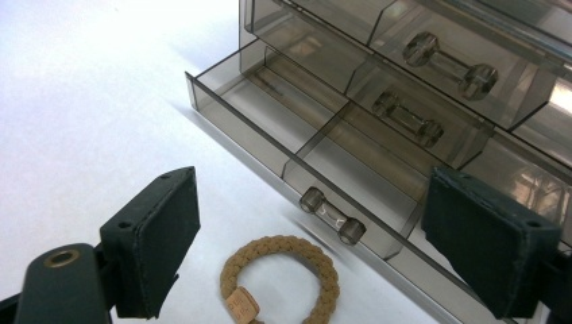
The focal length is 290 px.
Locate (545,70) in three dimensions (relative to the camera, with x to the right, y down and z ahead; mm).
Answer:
(91, -32, 101)

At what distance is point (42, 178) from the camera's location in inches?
6.28

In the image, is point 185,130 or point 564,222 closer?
point 564,222

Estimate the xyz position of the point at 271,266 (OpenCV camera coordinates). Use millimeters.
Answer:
(-7, 54, 150)

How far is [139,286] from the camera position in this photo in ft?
0.201

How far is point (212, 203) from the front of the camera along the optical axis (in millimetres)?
164

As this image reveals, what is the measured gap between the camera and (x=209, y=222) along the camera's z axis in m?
0.158

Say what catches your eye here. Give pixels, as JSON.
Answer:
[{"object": "braided ring", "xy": [281, 278]}]

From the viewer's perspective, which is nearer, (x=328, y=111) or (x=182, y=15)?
(x=328, y=111)

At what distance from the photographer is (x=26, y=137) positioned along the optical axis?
0.562ft

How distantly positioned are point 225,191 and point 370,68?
4.01 inches

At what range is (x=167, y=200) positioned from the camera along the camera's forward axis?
7.3 cm

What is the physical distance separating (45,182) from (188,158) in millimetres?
76

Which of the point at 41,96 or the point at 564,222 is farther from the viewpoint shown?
the point at 41,96

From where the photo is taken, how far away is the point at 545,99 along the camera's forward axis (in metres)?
0.106

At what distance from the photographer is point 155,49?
22.3cm

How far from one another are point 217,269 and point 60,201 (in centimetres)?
9.2

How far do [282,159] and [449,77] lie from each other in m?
0.087
